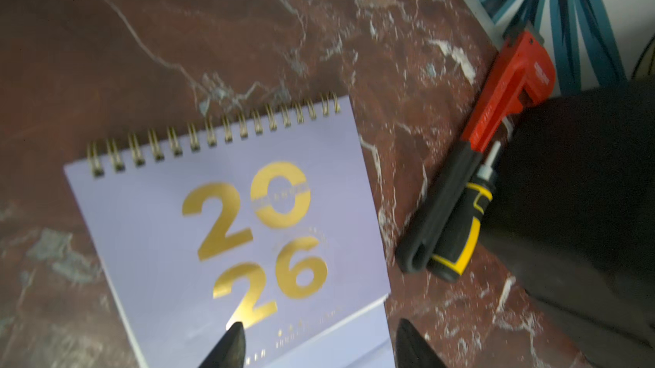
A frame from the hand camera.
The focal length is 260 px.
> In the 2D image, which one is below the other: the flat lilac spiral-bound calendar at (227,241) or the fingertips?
the fingertips
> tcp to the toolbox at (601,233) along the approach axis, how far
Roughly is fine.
0.06 meters
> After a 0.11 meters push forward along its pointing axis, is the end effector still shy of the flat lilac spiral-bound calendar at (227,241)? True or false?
false
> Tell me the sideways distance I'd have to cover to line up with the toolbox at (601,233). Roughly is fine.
0.16 meters right
